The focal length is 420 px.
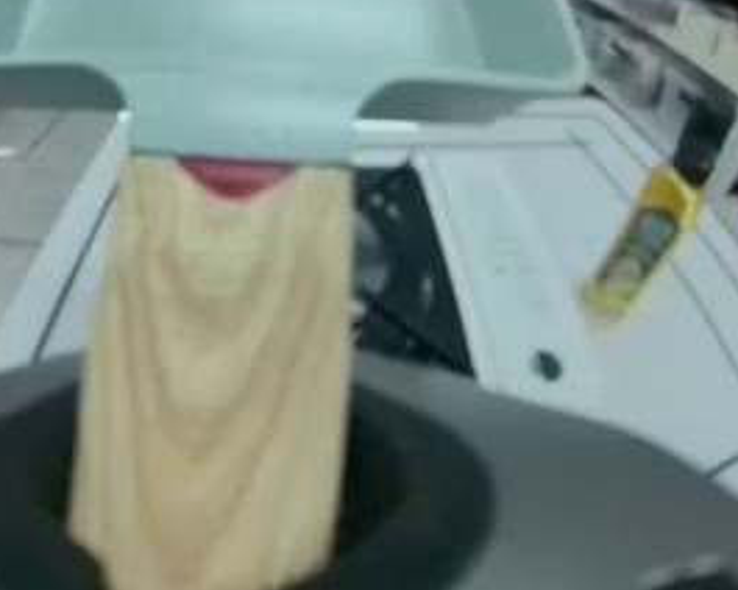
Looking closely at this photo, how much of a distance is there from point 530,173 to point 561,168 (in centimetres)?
5.1

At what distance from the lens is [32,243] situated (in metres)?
1.257

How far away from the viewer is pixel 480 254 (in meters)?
0.327

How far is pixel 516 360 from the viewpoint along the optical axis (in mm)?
281

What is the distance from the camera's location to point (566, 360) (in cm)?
29.2

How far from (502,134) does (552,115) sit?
4.79 inches

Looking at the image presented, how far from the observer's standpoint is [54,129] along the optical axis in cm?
166.5

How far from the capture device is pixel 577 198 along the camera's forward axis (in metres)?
0.518

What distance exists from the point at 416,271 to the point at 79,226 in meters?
0.365

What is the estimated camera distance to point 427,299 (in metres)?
0.296

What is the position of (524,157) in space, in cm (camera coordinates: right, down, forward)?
(21.5, -16.9, 56.0)

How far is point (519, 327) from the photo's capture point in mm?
295

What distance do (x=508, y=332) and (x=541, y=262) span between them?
74 mm

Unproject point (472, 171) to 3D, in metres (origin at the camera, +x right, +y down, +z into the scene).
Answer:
(0.098, -0.107, 0.388)
